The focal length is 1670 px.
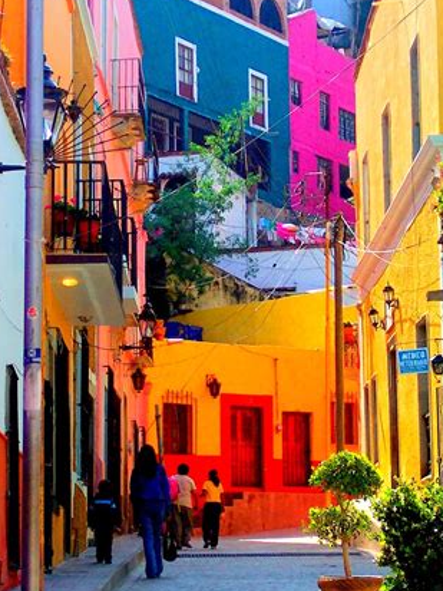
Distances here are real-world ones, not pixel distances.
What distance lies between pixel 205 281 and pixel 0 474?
1240 inches

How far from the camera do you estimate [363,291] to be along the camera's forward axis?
109 feet

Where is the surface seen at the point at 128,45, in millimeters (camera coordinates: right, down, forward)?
(-2056, -5524, 36818)

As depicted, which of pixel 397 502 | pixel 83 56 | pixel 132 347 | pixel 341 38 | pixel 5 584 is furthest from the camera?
pixel 341 38

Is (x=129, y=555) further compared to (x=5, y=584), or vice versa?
(x=129, y=555)

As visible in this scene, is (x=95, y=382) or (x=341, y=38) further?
(x=341, y=38)

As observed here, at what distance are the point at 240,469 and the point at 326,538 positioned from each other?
28015 millimetres

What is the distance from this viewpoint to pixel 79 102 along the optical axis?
25830 mm

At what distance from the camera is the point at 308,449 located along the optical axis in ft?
142

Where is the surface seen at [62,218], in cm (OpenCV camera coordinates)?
(-192, -92, 2008)

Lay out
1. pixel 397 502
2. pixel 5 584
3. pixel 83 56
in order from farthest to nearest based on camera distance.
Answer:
pixel 83 56, pixel 5 584, pixel 397 502

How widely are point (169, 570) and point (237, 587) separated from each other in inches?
156

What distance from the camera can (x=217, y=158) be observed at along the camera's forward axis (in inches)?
1912

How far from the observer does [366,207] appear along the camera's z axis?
32.3 metres

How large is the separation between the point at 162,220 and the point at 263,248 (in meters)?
4.44

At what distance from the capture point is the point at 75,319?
23615 millimetres

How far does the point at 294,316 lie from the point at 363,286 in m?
13.0

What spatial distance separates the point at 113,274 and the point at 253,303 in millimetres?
26478

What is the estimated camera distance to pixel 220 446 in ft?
134

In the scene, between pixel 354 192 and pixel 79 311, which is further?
pixel 354 192

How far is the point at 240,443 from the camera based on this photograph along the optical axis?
4159 cm

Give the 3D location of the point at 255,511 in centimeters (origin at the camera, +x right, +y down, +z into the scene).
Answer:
(81, 507, 3946)

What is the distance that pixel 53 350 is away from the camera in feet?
69.2
